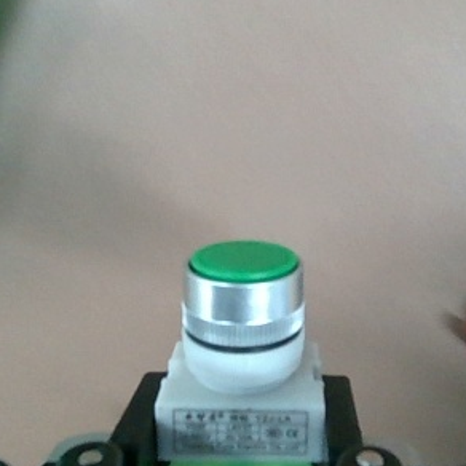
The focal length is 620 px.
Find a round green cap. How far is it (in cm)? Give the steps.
Location: (232, 260)
Edges: (190, 261), (299, 261)
Apparent size = 299 - 190 = 109 px
Real size ≈ 2.4 cm
Depth = focal length · real size / apparent size = 620 · 2.4 / 109 = 13.7 cm
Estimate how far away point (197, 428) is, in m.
0.131
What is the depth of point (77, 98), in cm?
30.9
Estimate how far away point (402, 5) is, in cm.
30.2
